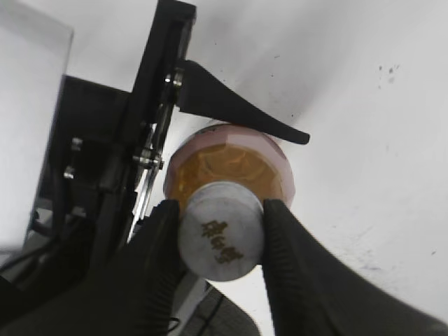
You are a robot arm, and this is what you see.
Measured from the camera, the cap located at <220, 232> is 4.1 inches away.
